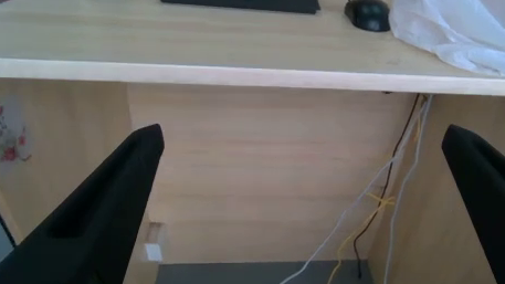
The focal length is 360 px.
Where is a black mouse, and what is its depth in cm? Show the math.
Pixel: (366, 10)
Edge pixels: (345, 14), (388, 14)
Size in the image = 388 − 345 = 43 px
True size ≈ 5.6 cm
Distance from the camera = focal length × true size / size in the image = 360 × 5.6 / 43 = 46.9 cm
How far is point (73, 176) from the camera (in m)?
0.59
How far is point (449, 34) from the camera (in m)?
0.39
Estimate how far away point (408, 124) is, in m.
0.90
